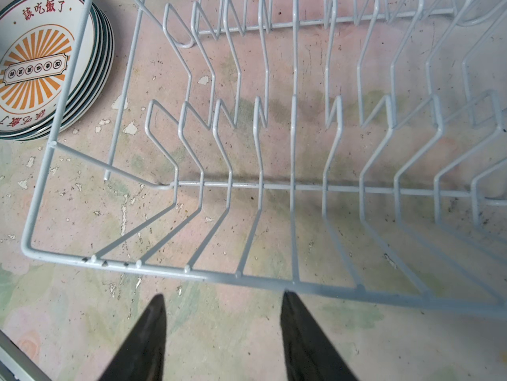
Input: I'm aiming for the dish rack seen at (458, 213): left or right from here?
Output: For the dish rack seen at (458, 213), it's right.
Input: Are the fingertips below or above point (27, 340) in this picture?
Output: The fingertips appear above point (27, 340) in the picture.
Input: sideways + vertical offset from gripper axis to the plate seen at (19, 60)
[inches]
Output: Go 9.6 in to the left and 1.4 in up.
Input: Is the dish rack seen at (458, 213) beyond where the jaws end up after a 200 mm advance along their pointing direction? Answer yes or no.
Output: No
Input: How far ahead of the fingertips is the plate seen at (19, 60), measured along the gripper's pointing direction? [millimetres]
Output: About 284 mm.
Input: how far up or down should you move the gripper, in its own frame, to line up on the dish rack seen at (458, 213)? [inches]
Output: Shift 1.7 in down.
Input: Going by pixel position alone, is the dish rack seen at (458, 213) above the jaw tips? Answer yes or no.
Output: Yes.
